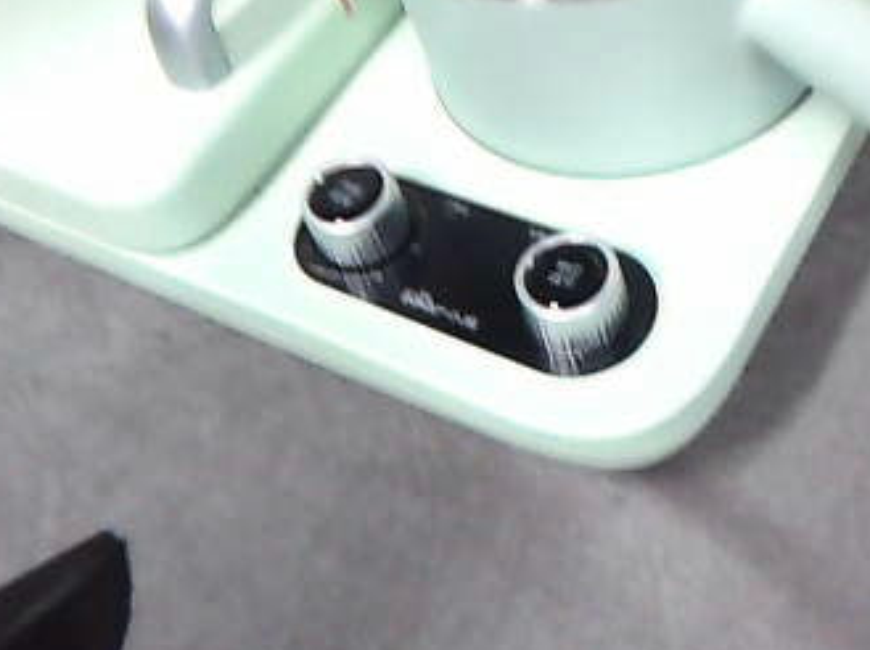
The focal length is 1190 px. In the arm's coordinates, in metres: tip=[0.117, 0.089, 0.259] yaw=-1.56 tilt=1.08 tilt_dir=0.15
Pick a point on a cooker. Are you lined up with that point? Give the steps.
Cooker: pixel (464, 313)
Spot straight below the gripper: below the image
Offset right in the image ≈ -0.069 m
Offset up in the image ≈ 0.178 m
Image right, in the arm's axes = (cos(yaw), sin(yaw)) = (cos(-1.56), sin(-1.56)) = (0.011, -1.000)
Image up, in the arm's axes = (-sin(yaw), cos(yaw)) = (1.000, 0.011)
Move = offset right × image right + offset up × image up = -0.069 × (0.011, -1.000) + 0.178 × (1.000, 0.011) = (0.177, 0.071) m
Target = tip + move = (0.117, 0.089) + (0.177, 0.071) = (0.294, 0.160) m
Length of the move = √(0.177² + 0.071²) = 0.191 m
Lined up (within 0.02 m)? 0.191 ≥ 0.02, so no
